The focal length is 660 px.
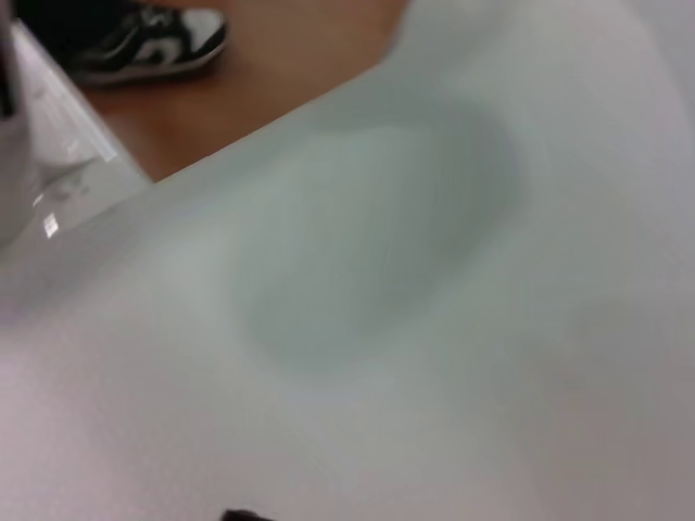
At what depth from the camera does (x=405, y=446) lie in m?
0.255

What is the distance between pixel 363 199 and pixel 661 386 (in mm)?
162

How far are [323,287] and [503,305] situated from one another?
0.277ft

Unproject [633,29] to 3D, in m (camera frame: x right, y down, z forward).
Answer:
(0.173, -0.144, 0.412)

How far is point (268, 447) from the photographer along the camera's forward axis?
236 millimetres

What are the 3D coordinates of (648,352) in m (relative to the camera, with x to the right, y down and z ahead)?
(0.137, 0.042, 0.310)

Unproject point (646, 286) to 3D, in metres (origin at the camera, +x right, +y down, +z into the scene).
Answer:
(0.144, 0.012, 0.328)

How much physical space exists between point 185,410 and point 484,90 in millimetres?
212

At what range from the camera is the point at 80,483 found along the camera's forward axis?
0.211m

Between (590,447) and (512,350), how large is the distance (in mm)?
51

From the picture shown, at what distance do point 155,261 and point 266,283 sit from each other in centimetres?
4.2

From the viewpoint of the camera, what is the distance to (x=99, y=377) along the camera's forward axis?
222mm

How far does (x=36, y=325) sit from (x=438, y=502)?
15.8 centimetres

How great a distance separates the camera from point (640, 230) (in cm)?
34.4

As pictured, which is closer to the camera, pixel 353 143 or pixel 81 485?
pixel 81 485

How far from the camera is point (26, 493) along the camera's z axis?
20.4 centimetres

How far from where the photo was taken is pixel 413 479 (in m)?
0.252

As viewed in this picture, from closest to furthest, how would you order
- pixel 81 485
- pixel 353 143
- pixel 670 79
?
pixel 81 485 < pixel 353 143 < pixel 670 79

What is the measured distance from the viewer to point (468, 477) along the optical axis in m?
0.260

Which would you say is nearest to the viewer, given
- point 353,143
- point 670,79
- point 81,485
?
point 81,485

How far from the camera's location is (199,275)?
0.246 m

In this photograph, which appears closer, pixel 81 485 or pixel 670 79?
pixel 81 485
